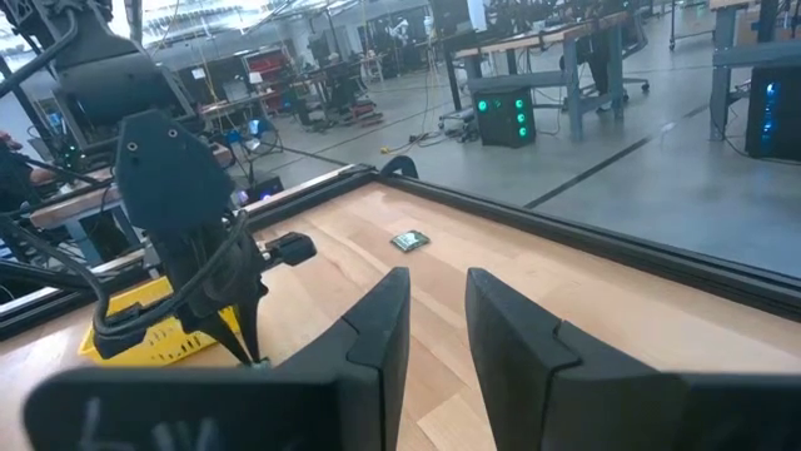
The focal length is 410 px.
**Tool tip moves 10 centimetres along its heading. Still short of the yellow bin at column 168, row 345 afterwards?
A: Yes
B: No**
A: Yes

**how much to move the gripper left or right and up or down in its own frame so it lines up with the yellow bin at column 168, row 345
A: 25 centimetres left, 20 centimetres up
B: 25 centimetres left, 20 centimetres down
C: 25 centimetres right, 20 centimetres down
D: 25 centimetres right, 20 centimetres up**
B: 25 centimetres left, 20 centimetres down

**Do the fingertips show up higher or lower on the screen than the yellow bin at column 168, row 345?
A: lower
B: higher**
B: higher

